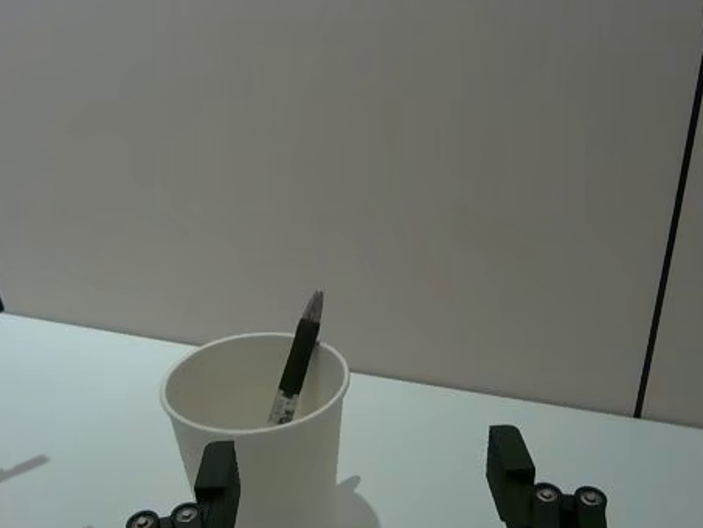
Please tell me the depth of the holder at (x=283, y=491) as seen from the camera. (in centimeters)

~27 cm

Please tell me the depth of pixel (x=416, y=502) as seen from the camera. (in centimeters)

~37 cm

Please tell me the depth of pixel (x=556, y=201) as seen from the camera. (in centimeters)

~41 cm

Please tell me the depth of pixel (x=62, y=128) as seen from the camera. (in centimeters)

~52 cm

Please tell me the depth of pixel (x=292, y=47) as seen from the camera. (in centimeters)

~43 cm

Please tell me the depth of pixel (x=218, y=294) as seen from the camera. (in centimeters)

~53 cm

